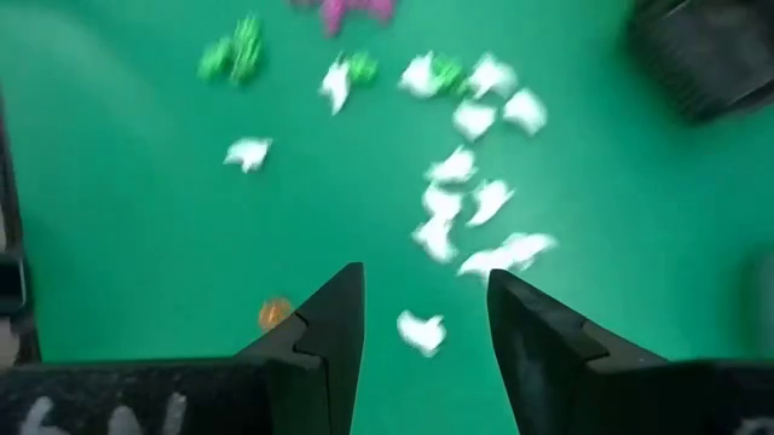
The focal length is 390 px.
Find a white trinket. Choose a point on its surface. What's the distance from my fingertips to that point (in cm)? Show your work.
Where the fingertips would meet: at (427, 285), depth: about 10.9 cm
White trinket: at (421, 331), depth: about 28.3 cm
Ahead = object depth - fingertip depth = 28.3 - 10.9 = 17.4 cm
Right of the fingertips: about 1.2 cm
Down from the fingertips: about 6.3 cm
Total distance = sqrt(ahead^2 + right^2 + down^2) = sqrt(17.4^2 + 1.2^2 + 6.3^2) = 18.5 cm
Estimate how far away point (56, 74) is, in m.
0.376
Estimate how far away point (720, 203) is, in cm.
26.8
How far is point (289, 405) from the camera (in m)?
0.049
